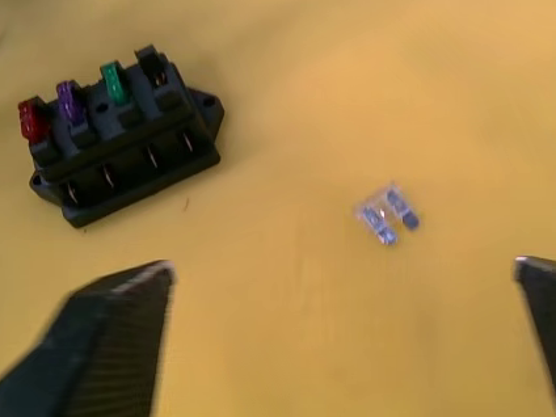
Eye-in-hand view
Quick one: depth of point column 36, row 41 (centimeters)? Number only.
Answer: 27.7
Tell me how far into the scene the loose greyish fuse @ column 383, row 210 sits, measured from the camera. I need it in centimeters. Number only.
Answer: 16.6
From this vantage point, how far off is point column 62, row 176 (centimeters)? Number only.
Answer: 19.1
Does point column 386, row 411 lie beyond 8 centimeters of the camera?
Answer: yes
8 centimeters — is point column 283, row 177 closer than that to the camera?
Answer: no
